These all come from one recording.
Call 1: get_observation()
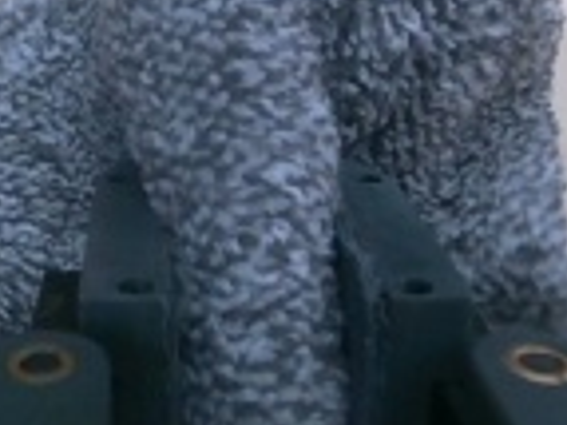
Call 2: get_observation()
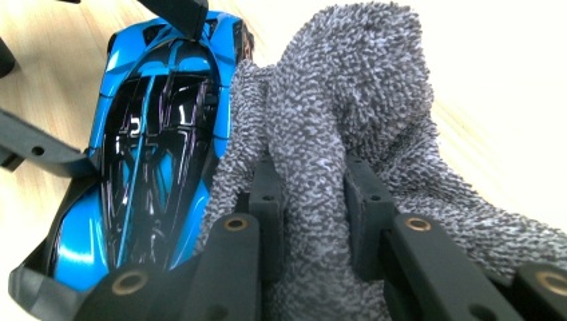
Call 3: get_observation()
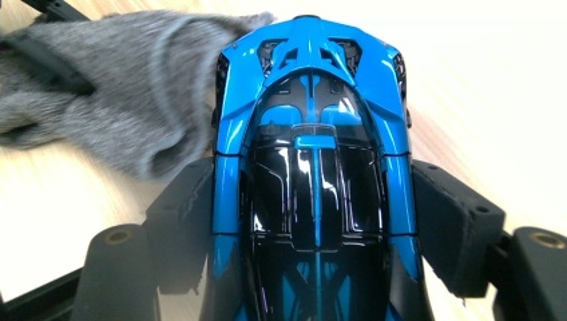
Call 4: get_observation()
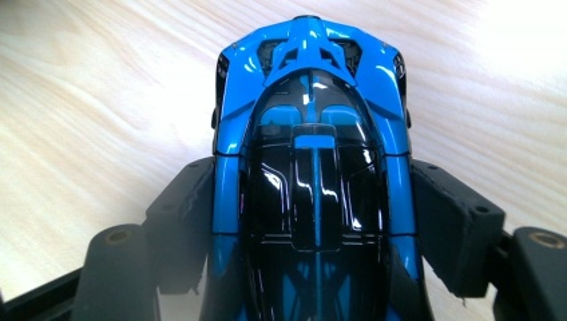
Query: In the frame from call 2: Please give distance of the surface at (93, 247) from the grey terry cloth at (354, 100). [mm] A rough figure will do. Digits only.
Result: 95
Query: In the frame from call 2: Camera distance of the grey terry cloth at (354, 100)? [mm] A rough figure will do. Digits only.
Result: 80
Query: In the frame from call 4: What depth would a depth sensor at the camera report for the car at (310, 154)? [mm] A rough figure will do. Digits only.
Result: 80
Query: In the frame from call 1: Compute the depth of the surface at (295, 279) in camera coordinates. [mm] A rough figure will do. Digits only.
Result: 75
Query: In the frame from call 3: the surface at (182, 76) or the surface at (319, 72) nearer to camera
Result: surface at (319, 72)
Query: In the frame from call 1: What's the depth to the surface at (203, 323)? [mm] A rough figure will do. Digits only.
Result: 75
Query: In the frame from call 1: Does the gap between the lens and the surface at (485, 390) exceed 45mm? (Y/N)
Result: Y.
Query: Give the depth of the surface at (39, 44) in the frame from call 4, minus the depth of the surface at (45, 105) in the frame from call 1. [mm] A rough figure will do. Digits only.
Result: 90
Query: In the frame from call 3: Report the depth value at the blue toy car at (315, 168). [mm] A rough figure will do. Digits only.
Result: 79
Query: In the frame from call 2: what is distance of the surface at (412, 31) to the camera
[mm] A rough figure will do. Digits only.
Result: 79
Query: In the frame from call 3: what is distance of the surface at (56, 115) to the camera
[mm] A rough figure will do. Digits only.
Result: 171
